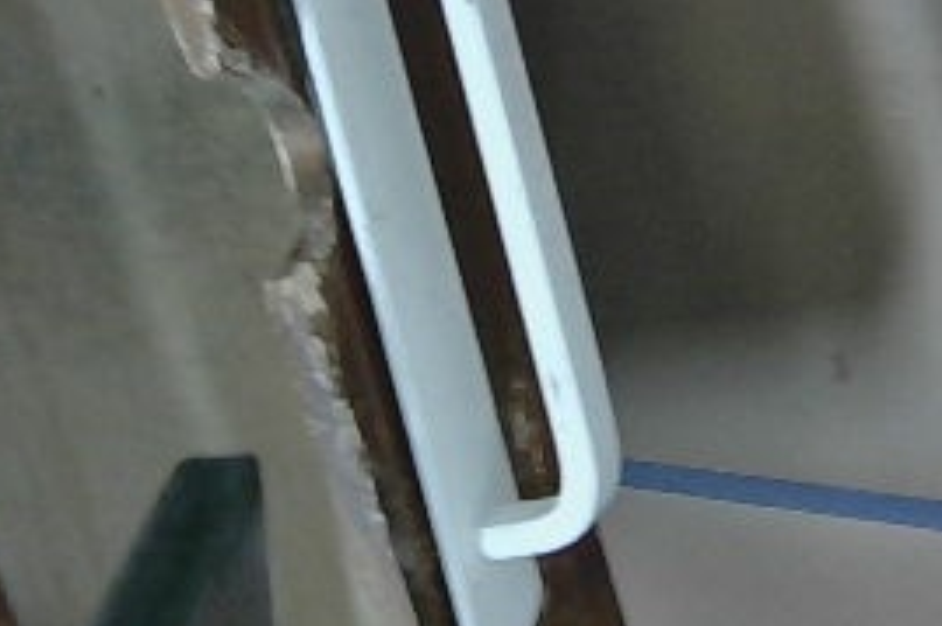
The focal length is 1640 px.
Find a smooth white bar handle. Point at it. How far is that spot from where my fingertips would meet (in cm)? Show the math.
Where the fingertips would meet: at (724, 500), depth ≈ 15.9 cm
Smooth white bar handle: at (488, 529), depth ≈ 32.1 cm
Forward = object depth − fingertip depth = 32.1 − 15.9 = 16.2 cm
Right of the fingertips ≈ -3.4 cm
Down from the fingertips ≈ 4.5 cm
Total distance = √(forward² + right² + down²) = √(16.2² + (-3.4)² + 4.5²) = 17.2 cm
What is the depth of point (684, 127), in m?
0.470
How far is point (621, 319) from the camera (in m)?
0.496
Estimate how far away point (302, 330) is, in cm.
30.1
